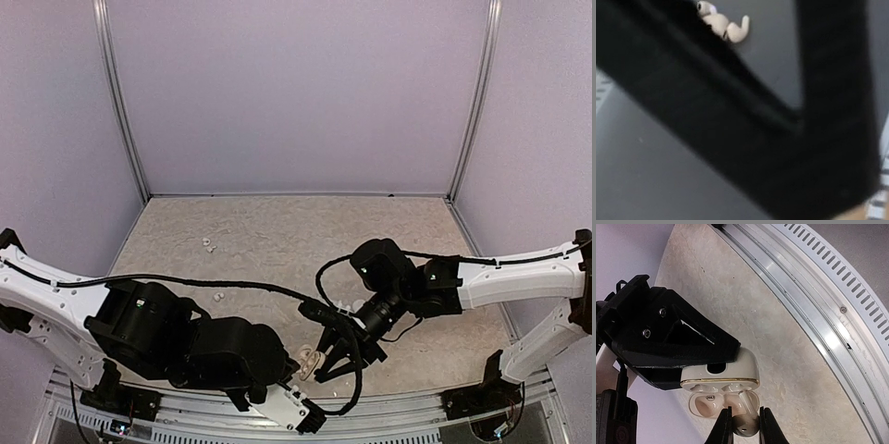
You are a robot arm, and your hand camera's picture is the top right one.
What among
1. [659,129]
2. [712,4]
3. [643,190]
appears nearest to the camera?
[643,190]

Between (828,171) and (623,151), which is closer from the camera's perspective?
(828,171)

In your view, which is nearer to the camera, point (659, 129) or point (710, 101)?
point (710, 101)

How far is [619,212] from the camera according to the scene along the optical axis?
0.443 metres

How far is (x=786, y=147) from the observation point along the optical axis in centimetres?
7.3

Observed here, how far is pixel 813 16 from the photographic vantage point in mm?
68

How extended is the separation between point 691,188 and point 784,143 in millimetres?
343

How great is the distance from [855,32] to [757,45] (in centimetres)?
39.8

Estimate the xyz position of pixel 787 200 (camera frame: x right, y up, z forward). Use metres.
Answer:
(0.006, -0.013, 0.076)

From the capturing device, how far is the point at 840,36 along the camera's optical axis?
69mm

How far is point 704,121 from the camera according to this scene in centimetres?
7.4

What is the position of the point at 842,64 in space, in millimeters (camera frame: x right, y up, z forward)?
(14, 6, 70)

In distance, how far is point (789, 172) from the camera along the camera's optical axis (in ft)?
0.244

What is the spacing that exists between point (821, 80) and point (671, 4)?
3.5 centimetres

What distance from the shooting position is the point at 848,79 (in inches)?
2.78

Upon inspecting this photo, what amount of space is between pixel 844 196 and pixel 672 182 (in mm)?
362

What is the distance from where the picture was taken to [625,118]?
523 mm

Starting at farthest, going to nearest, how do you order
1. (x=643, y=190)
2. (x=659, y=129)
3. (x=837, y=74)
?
1. (x=659, y=129)
2. (x=643, y=190)
3. (x=837, y=74)

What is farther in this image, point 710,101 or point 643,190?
point 643,190

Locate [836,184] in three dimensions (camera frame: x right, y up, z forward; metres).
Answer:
(0.014, -0.011, 0.074)

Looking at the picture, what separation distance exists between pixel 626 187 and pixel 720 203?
0.114 metres

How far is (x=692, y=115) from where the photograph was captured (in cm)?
7.4

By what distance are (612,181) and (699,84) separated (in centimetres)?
42.3
